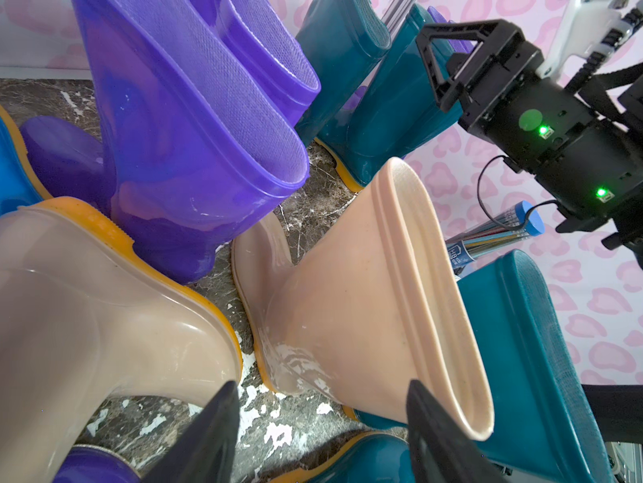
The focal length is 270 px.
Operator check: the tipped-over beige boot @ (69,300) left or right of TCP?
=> left
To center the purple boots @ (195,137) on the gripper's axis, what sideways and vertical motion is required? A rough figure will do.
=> 0.07 m left and 0.07 m up
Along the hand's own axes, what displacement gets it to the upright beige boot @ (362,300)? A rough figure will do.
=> 0.03 m right, 0.03 m down and 0.09 m forward
